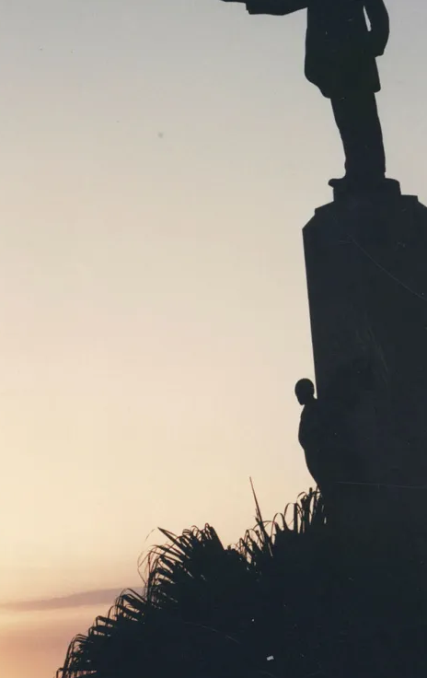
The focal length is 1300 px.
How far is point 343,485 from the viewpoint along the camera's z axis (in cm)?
963

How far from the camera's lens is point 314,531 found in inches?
327

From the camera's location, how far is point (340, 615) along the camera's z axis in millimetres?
7888

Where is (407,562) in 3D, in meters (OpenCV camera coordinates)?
(1.25, 1.44, 8.34)

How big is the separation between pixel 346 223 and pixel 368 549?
2.90 meters

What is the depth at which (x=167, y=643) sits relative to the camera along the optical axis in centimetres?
808

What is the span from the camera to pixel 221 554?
8.33 metres

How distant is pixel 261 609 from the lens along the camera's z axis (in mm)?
8045

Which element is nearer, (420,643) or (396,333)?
(420,643)

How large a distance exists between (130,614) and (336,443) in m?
2.23

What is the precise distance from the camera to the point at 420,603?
26.6ft

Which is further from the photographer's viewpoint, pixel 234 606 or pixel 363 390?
pixel 363 390

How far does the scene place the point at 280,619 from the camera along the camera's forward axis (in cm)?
799

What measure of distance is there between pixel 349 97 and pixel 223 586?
438 cm

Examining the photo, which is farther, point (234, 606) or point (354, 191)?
point (354, 191)

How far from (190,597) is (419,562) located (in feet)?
5.01

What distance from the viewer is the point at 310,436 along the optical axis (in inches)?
381

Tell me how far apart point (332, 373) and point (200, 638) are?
8.72 ft

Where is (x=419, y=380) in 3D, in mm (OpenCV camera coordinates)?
(1565, 319, 9872)

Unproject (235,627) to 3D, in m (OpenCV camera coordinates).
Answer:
(0.13, 1.78, 8.02)

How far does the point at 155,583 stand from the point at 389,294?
301 cm
